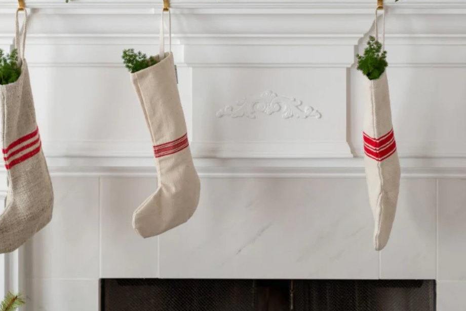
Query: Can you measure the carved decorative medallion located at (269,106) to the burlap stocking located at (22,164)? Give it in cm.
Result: about 56.1 cm
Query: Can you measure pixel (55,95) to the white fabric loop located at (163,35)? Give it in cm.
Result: about 29.6 cm
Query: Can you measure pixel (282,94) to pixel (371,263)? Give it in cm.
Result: about 45.0 cm
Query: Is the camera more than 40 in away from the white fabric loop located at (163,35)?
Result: yes
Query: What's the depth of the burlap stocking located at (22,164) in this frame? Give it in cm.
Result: about 179.8 cm
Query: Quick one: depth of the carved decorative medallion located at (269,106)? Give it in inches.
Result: about 74.6 in
